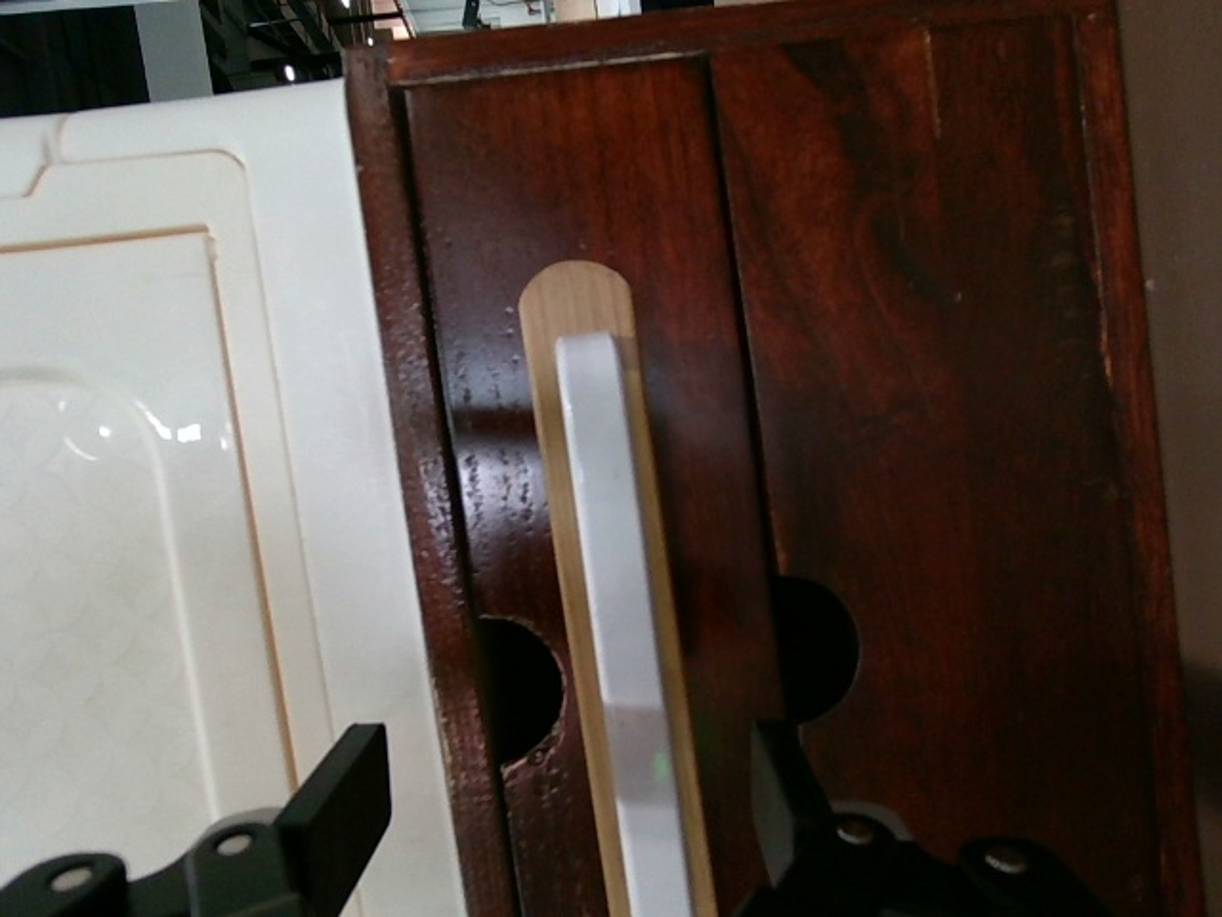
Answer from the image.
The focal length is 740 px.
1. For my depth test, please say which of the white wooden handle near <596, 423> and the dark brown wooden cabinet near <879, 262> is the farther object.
The dark brown wooden cabinet
